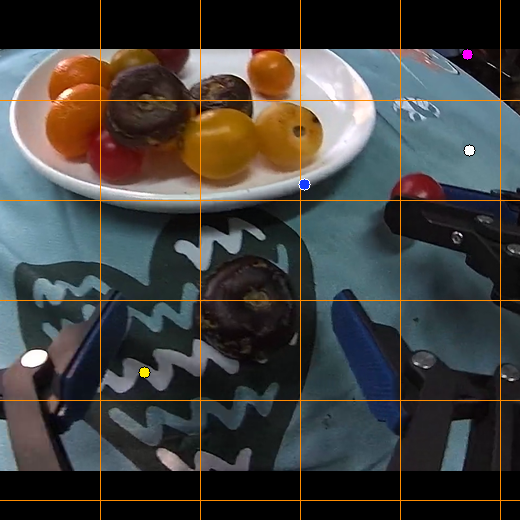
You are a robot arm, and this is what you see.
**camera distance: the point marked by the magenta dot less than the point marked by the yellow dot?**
no

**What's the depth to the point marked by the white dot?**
The point marked by the white dot sits about 8.7 inches away.

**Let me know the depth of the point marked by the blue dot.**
Roughly 5.6 inches from the viewpoint.

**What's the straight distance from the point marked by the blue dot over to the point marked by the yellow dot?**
About 4.2 inches.

